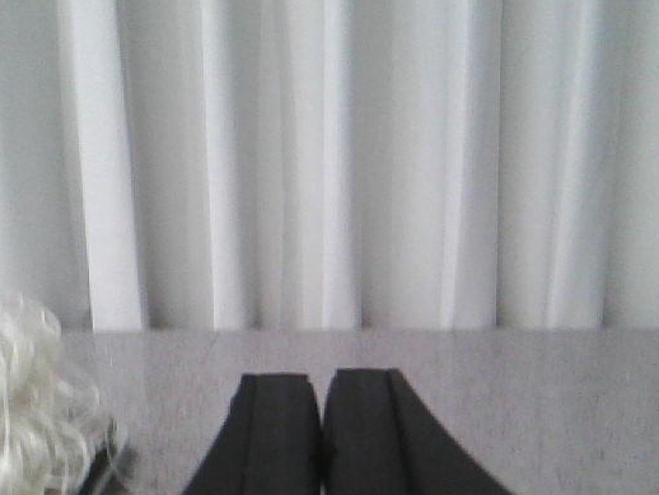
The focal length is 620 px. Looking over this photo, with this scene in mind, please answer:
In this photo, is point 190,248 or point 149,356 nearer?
point 149,356

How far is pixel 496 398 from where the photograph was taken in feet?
1.85

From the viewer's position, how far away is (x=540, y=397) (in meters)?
0.57

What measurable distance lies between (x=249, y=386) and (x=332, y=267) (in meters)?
0.64

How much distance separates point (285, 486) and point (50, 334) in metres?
0.38

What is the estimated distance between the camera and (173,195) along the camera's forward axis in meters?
0.75

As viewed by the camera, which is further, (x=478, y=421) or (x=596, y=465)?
(x=478, y=421)

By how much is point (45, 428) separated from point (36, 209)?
434 mm

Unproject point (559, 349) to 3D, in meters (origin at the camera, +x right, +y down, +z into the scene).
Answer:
(0.243, 0.108, 0.678)

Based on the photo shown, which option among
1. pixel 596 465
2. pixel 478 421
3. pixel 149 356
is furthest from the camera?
pixel 149 356

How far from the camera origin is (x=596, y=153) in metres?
0.72

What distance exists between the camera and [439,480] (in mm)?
76

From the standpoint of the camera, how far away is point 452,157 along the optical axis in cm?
72.2

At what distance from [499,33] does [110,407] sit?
1.802ft

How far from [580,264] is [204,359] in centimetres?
44.1

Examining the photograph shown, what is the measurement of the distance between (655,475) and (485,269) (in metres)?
0.33

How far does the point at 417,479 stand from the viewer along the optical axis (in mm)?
77

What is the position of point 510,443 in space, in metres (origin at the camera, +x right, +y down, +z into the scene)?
(0.139, 0.150, 0.489)

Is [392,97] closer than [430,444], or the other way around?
[430,444]

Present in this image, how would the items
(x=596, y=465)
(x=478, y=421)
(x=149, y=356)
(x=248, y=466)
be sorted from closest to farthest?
(x=248, y=466) → (x=596, y=465) → (x=478, y=421) → (x=149, y=356)

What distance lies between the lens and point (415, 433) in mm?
87

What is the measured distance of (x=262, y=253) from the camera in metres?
0.76

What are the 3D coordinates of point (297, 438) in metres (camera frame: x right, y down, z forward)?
(-0.005, 0.027, 0.088)
